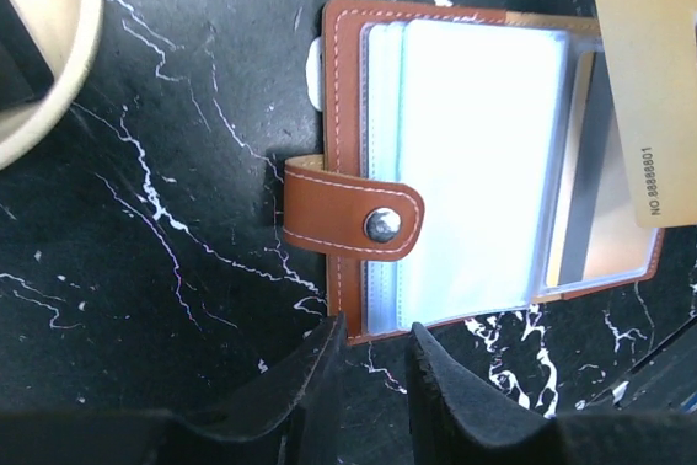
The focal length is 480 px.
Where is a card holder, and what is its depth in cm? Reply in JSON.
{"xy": [381, 165], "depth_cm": 14.0}
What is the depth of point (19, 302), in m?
0.12
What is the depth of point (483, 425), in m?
0.07
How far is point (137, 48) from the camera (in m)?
0.11
